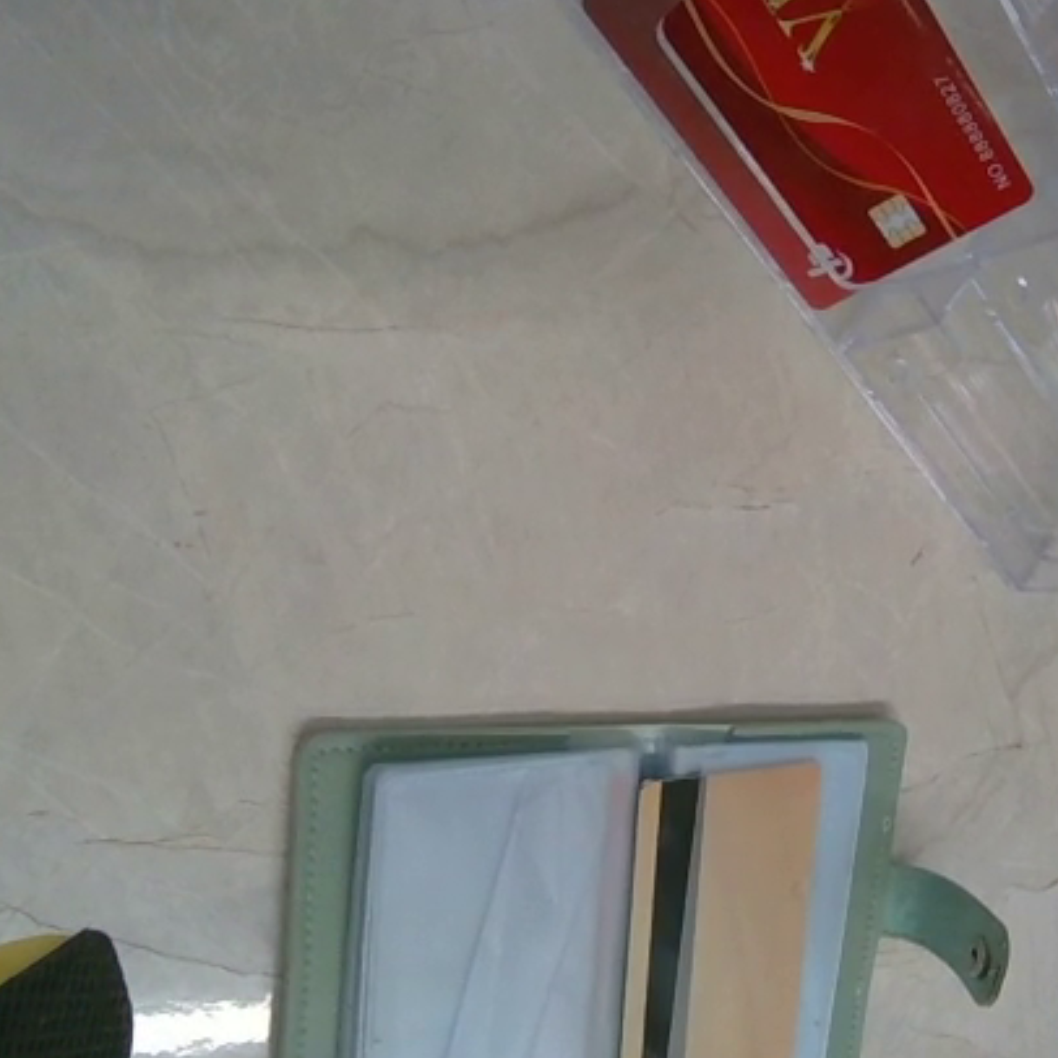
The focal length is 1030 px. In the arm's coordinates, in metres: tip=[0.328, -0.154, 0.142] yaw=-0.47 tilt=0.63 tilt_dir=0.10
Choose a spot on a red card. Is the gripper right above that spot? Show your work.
Red card: at (840, 121)
Going straight down, the gripper lands at: (287, 718)
Error right in the image: about 0.105 m
Error up in the image: about 0.117 m
Image right, in the arm's axes = (cos(yaw), sin(yaw)) = (cos(-0.47), sin(-0.47)) = (0.892, -0.453)
Image up, in the arm's axes = (-sin(yaw), cos(yaw)) = (0.453, 0.892)
Move = error right * image right + error up * image up = 0.105 * (0.892, -0.453) + 0.117 * (0.453, 0.892) = (0.147, 0.057) m
Goal = tip + move = (0.328, -0.154) + (0.147, 0.057) = (0.475, -0.097) m
Distance to move = sqrt(0.147^2 + 0.057^2) = 0.158 m
Lined up (within 0.02 m)? 0.158 >= 0.02, so no
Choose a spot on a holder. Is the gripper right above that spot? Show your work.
Holder: at (465, 981)
Going straight down, the gripper lands at: (287, 718)
Error right in the image: about 0.032 m
Error up in the image: about -0.058 m
Image right, in the arm's axes = (cos(yaw), sin(yaw)) = (cos(-0.47), sin(-0.47)) = (0.892, -0.453)
Image up, in the arm's axes = (-sin(yaw), cos(yaw)) = (0.453, 0.892)
Move = error right * image right + error up * image up = 0.032 * (0.892, -0.453) + (-0.058) * (0.453, 0.892) = (0.002, -0.066) m
Goal = tip + move = (0.328, -0.154) + (0.002, -0.066) = (0.330, -0.220) m
Distance to move = sqrt(0.002^2 + (-0.066)^2) = 0.066 m
Lined up (within 0.02 m)? 0.066 >= 0.02, so no
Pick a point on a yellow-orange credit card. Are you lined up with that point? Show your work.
Yellow-orange credit card: at (751, 929)
Going straight down, the gripper lands at: (287, 718)
Error right in the image: about 0.107 m
Error up in the image: about -0.066 m
Image right, in the arm's axes = (cos(yaw), sin(yaw)) = (cos(-0.47), sin(-0.47)) = (0.892, -0.453)
Image up, in the arm's axes = (-sin(yaw), cos(yaw)) = (0.453, 0.892)
Move = error right * image right + error up * image up = 0.107 * (0.892, -0.453) + (-0.066) * (0.453, 0.892) = (0.066, -0.107) m
Goal = tip + move = (0.328, -0.154) + (0.066, -0.107) = (0.394, -0.261) m
Distance to move = sqrt(0.066^2 + (-0.107)^2) = 0.126 m
Lined up (within 0.02 m)? 0.126 >= 0.02, so no
